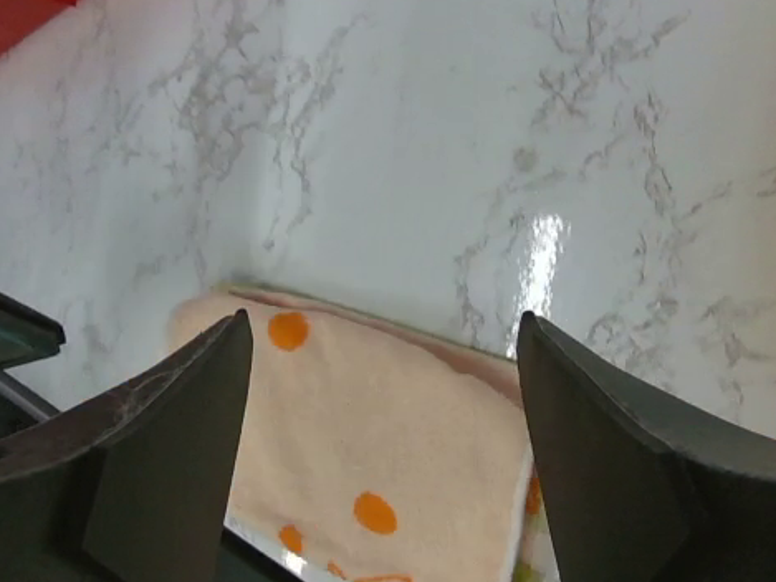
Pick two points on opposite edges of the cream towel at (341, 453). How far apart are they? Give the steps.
Physical size ≈ 14.6 cm
Endpoints: (308, 559), (382, 324)
Apparent size = √((382 − 308)² + (559 − 324)²) = 246 px
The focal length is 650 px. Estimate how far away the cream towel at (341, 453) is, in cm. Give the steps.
Depth = focal length × physical size ÷ apparent size = 650 × 14.6 ÷ 246 = 38.6 cm
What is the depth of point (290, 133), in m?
0.417
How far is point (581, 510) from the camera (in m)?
0.102
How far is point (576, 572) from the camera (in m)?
0.105
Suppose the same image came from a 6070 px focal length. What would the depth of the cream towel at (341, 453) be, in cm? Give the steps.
Depth = focal length × physical size ÷ apparent size = 6070 × 14.6 ÷ 246 = 360.3 cm
